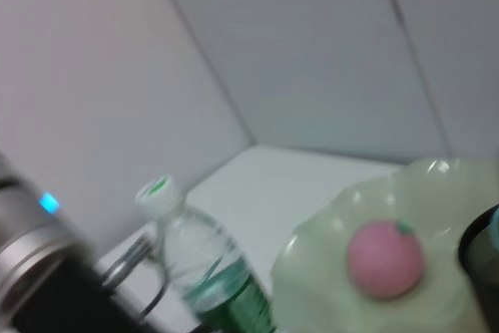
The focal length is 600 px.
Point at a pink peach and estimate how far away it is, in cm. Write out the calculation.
Location: (384, 259)
Opposite edges: (380, 220), (390, 299)
Size in the image = sqrt((390 - 380)^2 + (299 - 220)^2) = 80 px
True size: about 6.5 cm
Distance from the camera = focal length * true size / size in the image = 600 * 6.5 / 80 = 48.8 cm
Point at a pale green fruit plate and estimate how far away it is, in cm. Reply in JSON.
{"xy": [318, 291], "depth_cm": 52.4}
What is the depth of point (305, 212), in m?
0.704
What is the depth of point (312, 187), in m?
0.748
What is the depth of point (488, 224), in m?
0.362
